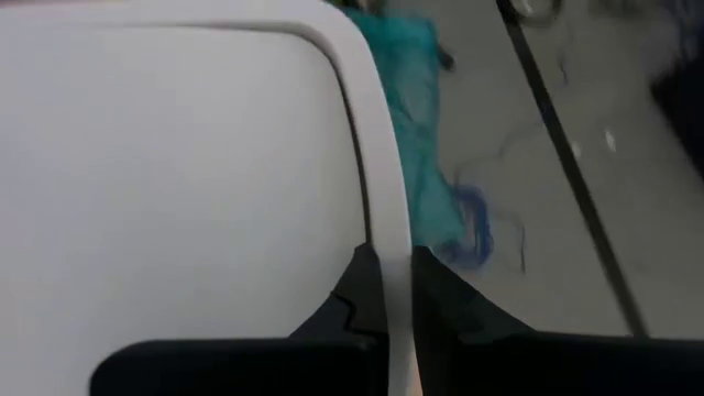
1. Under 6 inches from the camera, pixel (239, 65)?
yes
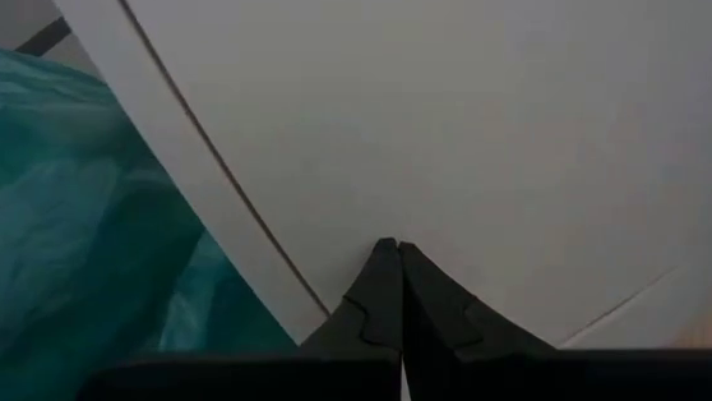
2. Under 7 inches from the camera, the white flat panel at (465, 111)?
yes
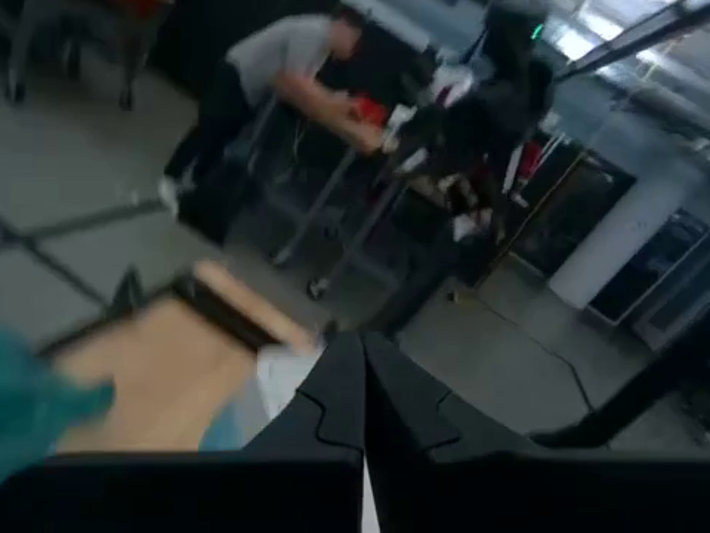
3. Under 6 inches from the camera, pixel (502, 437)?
yes
